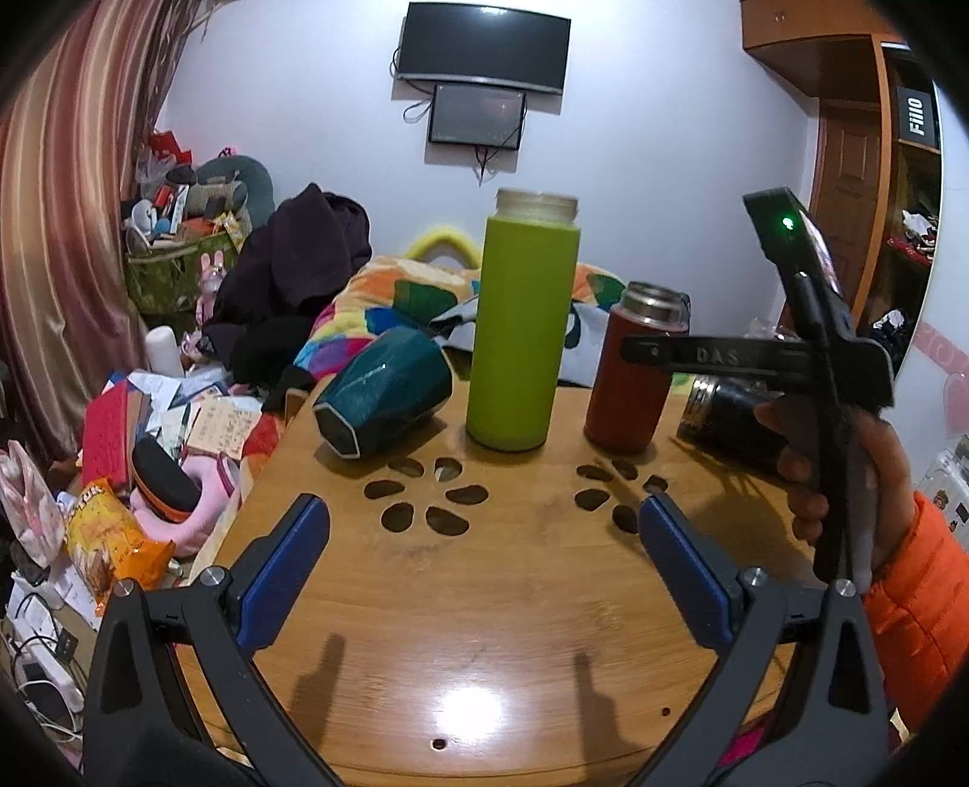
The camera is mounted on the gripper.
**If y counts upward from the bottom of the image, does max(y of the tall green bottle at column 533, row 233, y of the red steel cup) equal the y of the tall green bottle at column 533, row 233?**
yes

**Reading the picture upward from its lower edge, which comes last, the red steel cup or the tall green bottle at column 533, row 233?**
the tall green bottle

